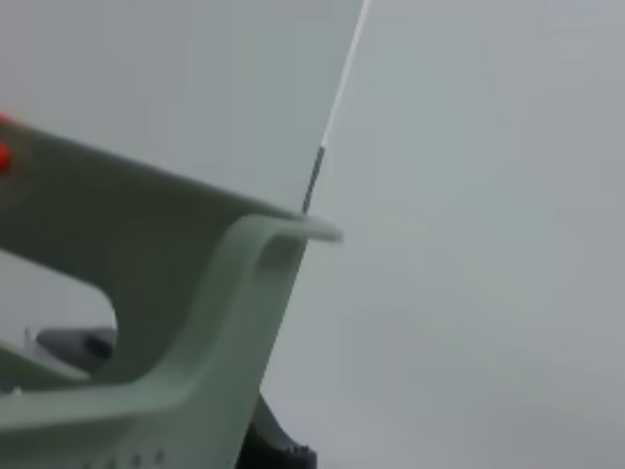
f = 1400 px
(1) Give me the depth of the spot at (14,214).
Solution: The depth is 404 mm.
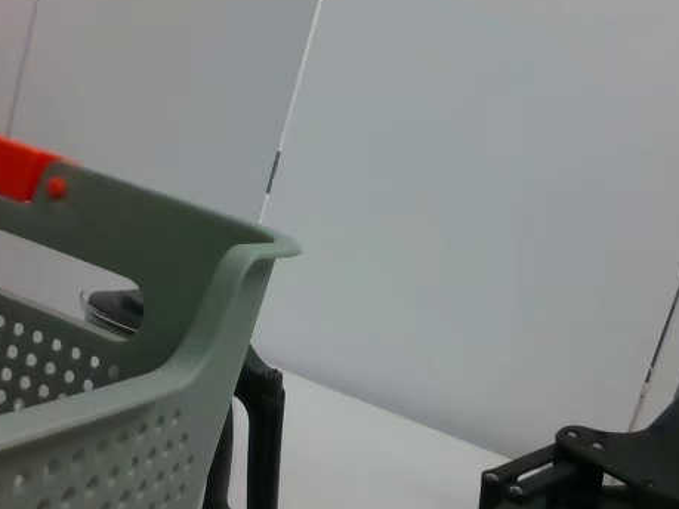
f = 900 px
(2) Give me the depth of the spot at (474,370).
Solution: The depth is 845 mm.
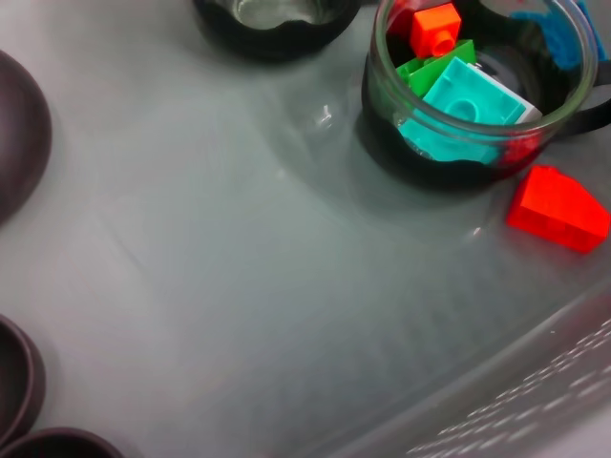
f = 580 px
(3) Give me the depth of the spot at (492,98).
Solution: The depth is 208 mm.
